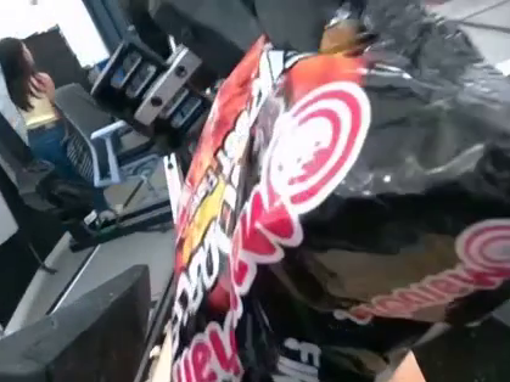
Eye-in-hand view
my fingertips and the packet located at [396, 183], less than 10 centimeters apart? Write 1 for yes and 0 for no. 1
